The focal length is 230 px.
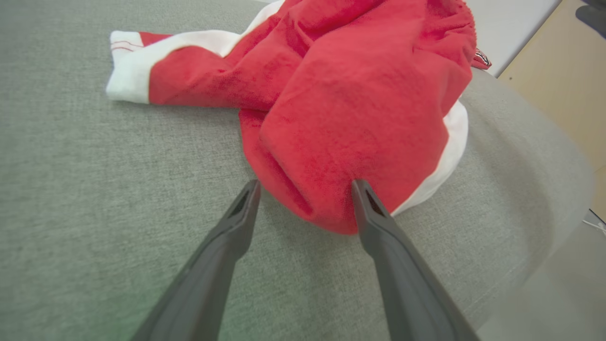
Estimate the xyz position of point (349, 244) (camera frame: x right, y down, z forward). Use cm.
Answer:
(2.5, 4.2, 11.7)

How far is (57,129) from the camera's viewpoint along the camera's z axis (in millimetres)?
106

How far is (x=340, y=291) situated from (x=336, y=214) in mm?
36

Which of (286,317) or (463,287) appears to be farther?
(463,287)

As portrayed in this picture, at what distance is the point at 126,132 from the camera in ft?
0.38

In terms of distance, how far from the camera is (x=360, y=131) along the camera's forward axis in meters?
0.11

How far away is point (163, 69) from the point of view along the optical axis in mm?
119

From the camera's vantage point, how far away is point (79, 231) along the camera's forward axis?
8.7cm

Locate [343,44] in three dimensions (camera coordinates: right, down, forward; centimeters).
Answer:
(2.4, -6.5, 12.6)

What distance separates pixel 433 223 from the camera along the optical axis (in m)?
0.14

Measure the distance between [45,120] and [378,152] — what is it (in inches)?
6.31

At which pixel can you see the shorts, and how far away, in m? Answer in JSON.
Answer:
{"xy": [355, 95], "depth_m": 0.108}

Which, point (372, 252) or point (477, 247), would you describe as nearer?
point (372, 252)

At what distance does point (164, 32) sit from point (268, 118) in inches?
5.63

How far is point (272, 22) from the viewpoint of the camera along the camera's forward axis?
0.517ft

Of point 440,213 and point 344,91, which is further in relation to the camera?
point 440,213

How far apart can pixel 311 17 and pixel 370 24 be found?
3.8 cm

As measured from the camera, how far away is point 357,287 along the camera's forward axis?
4.21 inches
